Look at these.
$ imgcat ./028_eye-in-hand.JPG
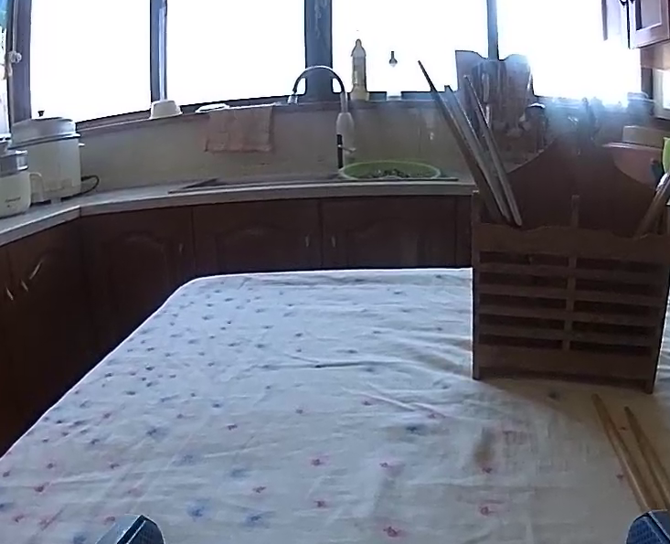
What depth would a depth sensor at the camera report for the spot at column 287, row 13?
About 82.1in.
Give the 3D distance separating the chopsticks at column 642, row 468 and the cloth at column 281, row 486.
About 8.0in.
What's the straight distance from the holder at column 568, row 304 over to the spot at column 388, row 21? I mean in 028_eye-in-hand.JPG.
About 77.0in.
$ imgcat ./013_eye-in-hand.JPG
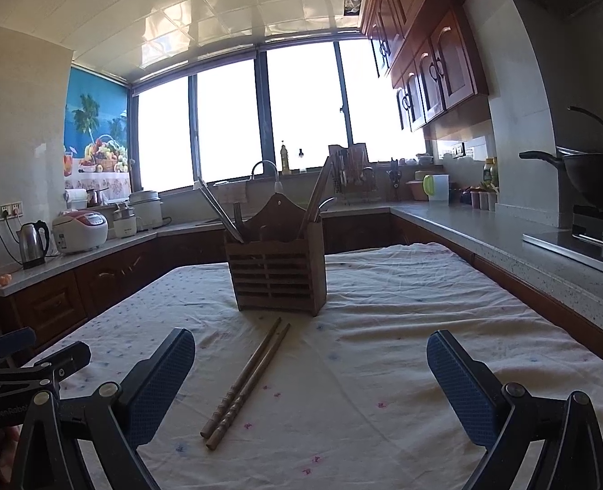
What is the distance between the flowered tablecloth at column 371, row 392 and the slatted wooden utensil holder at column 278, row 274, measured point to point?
About 9.3in.
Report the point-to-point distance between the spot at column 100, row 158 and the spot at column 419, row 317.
About 98.6in.
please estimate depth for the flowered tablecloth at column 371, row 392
About 9.0in.
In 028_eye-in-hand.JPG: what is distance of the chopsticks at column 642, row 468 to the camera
About 10.6in.
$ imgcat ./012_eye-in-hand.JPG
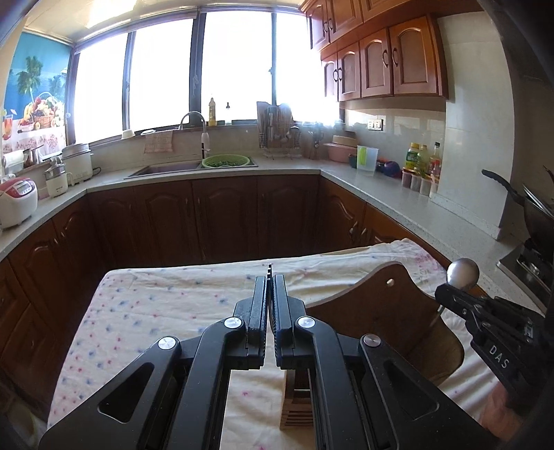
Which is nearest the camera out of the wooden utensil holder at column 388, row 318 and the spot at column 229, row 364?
The spot at column 229, row 364.
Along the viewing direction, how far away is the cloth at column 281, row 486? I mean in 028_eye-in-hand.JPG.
About 11.2in.
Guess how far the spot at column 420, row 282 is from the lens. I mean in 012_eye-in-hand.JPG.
About 14.1in.
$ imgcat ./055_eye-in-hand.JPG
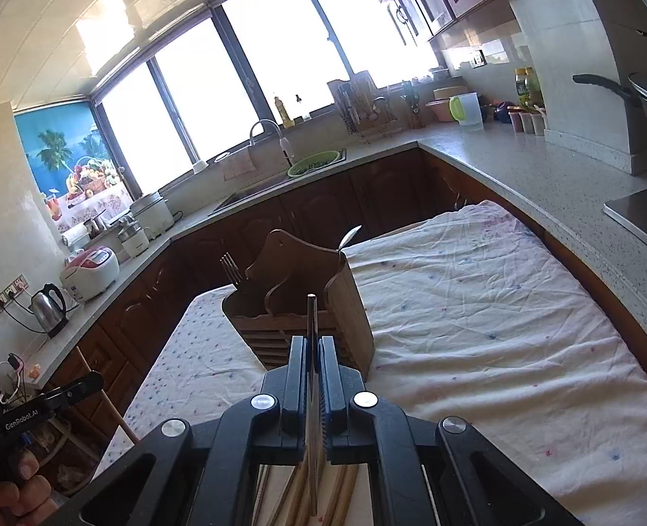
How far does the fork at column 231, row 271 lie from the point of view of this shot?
About 14.1in.
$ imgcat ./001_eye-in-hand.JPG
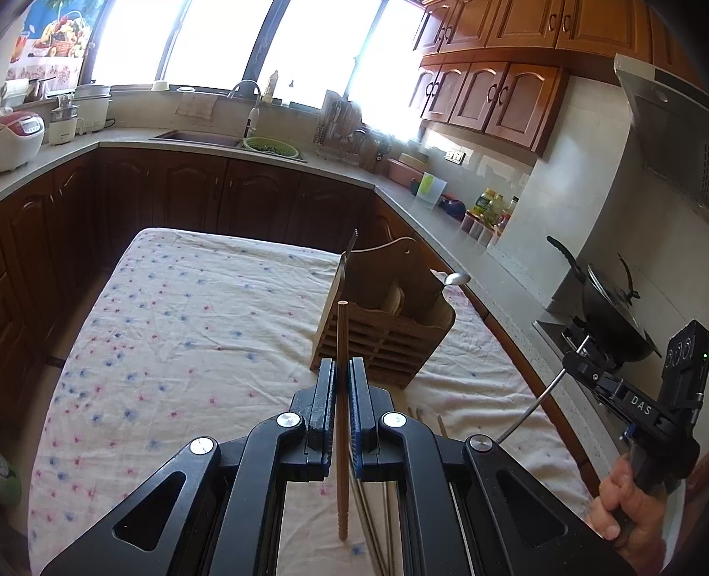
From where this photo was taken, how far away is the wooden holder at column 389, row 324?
About 12.5in.
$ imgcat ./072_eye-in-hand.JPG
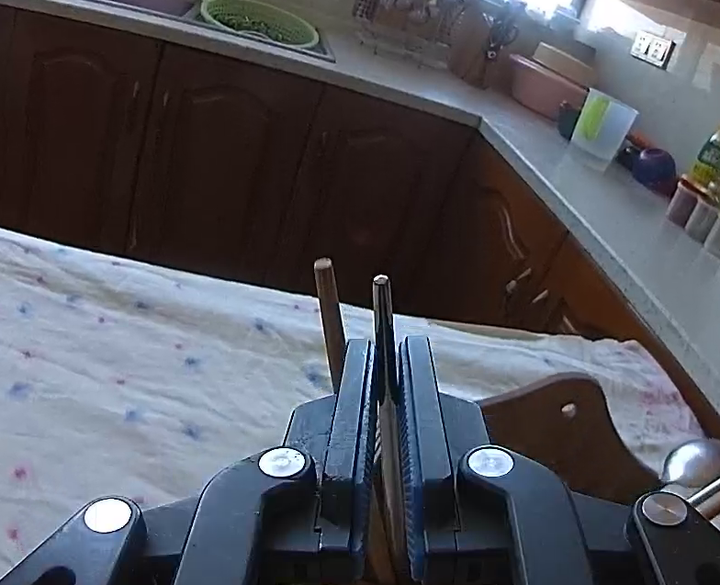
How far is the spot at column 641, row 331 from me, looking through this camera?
About 26.3in.
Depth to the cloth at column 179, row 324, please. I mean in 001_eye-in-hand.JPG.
About 12.8in.
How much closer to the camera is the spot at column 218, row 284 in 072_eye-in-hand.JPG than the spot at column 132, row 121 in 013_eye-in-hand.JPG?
66.7in.
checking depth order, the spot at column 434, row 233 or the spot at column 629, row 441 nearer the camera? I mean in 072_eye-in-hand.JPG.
The spot at column 629, row 441.
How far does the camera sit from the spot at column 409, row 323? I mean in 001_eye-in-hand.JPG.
About 12.6in.
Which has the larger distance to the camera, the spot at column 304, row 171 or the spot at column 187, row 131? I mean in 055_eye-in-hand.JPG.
The spot at column 187, row 131.
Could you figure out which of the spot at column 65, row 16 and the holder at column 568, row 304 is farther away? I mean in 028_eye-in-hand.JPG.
The spot at column 65, row 16.
